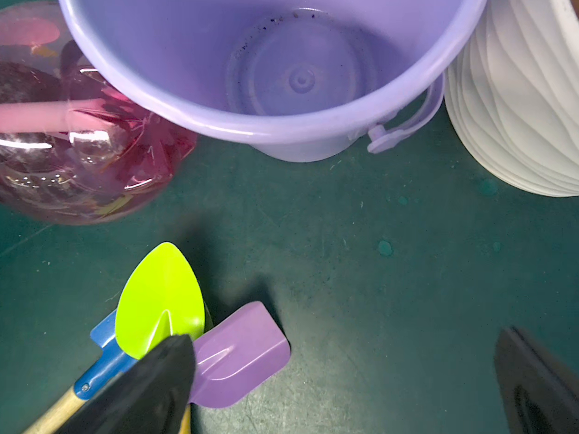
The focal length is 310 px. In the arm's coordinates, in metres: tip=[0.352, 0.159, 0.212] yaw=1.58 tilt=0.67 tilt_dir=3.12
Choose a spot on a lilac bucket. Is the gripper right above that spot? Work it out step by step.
Lilac bucket: pixel (272, 29)
Going straight down, the gripper lands at: (329, 286)
Offset right in the picture ≈ -0.063 m
Offset up in the picture ≈ 0.241 m
Picture right, in the arm's axes = (cos(yaw), sin(yaw)) = (cos(1.58), sin(1.58)) = (-0.009, 1.000)
Picture up, in the arm's axes = (-sin(yaw), cos(yaw)) = (-1.000, -0.009)
Move = offset right × picture right + offset up × picture up = -0.063 × (-0.009, 1.000) + 0.241 × (-1.000, -0.009) = (-0.240, -0.065) m
Target = tip + move = (0.352, 0.159) + (-0.240, -0.065) = (0.112, 0.094) m
Length of the move = √((-0.240)² + (-0.065)²) = 0.249 m
Lined up (within 0.02 m)? 0.249 ≥ 0.02, so no
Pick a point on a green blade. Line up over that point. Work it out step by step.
Green blade: pixel (161, 300)
Going straight down, the gripper lands at: (329, 286)
Offset right in the picture ≈ -0.144 m
Offset up in the picture ≈ -0.010 m
Picture right, in the arm's axes = (cos(yaw), sin(yaw)) = (cos(1.58), sin(1.58)) = (-0.009, 1.000)
Picture up, in the arm's axes = (-sin(yaw), cos(yaw)) = (-1.000, -0.009)
Move = offset right × picture right + offset up × picture up = -0.144 × (-0.009, 1.000) + (-0.010) × (-1.000, -0.009) = (0.011, -0.144) m
Target = tip + move = (0.352, 0.159) + (0.011, -0.144) = (0.363, 0.015) m
Length of the move = √(0.011² + (-0.144)²) = 0.144 m
Lined up before the move (within 0.02 m)? 0.144 ≥ 0.02, so no
